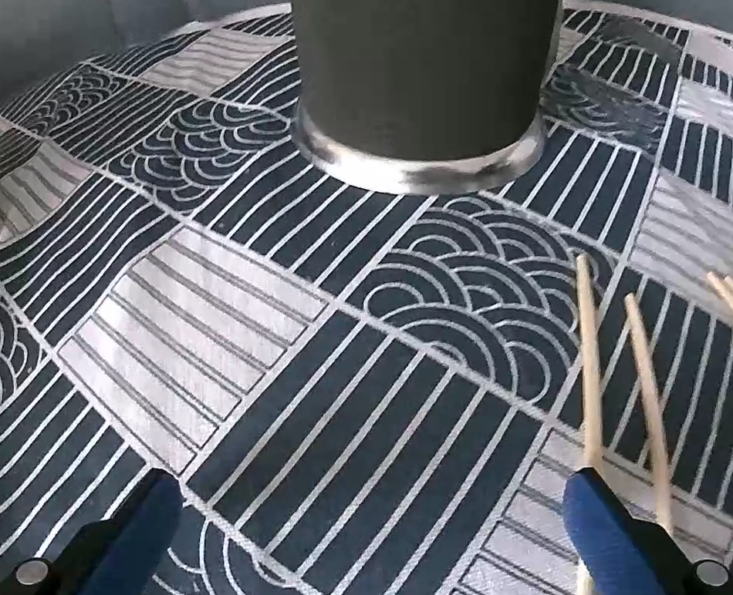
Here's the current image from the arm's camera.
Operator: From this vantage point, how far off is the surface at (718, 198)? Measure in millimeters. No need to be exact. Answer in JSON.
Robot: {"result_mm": 183}
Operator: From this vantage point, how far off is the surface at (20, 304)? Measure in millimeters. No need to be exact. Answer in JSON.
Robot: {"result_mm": 161}
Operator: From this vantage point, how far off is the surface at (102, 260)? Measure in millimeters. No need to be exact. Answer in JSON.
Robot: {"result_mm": 171}
